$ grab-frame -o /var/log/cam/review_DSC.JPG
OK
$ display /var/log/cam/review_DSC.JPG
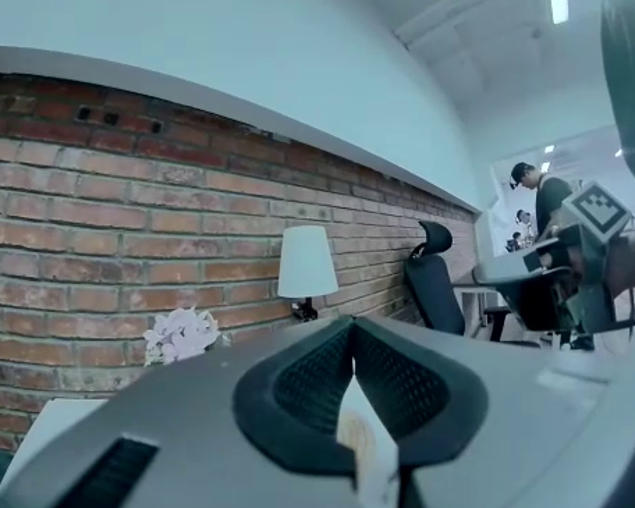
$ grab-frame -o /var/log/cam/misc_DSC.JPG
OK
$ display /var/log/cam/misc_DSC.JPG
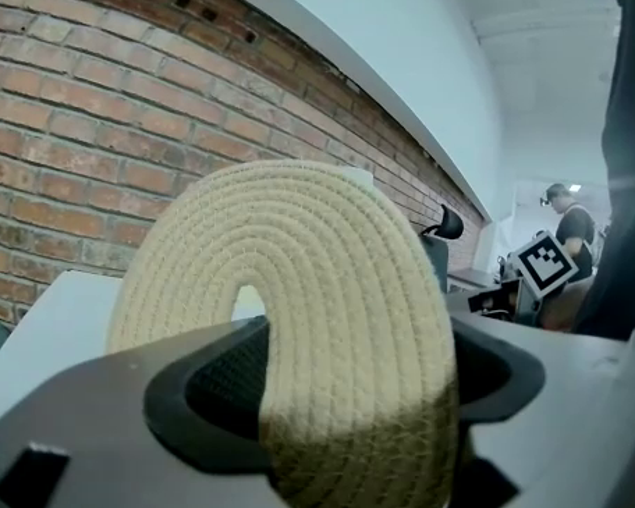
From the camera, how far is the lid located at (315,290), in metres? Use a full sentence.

From the viewpoint of this photo, the lid located at (315,290) is 0.08 m away.

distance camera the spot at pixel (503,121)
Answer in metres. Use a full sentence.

In this image, the depth of the spot at pixel (503,121) is roughly 1.86 m.

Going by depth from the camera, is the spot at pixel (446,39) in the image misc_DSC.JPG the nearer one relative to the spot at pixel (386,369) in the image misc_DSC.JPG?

nope

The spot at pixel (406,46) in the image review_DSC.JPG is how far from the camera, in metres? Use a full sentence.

The estimated depth of the spot at pixel (406,46) in the image review_DSC.JPG from the camera is 1.21 m.

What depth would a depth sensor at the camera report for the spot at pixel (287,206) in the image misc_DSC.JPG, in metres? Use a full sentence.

In camera coordinates, the spot at pixel (287,206) in the image misc_DSC.JPG has a depth of 0.09 m.

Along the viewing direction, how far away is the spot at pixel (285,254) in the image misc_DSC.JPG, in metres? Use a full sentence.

Relative to the camera, the spot at pixel (285,254) in the image misc_DSC.JPG sits at a depth of 0.09 m.

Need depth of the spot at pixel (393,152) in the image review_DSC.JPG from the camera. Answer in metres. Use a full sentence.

The picture puts the spot at pixel (393,152) in the image review_DSC.JPG at a depth of 0.82 m.

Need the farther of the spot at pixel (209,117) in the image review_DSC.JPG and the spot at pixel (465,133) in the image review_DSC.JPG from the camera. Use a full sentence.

Of the two, the spot at pixel (209,117) in the image review_DSC.JPG and the spot at pixel (465,133) in the image review_DSC.JPG, the farther is the spot at pixel (465,133) in the image review_DSC.JPG.

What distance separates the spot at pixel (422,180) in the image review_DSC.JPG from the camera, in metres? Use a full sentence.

The picture puts the spot at pixel (422,180) in the image review_DSC.JPG at a depth of 1.01 m.

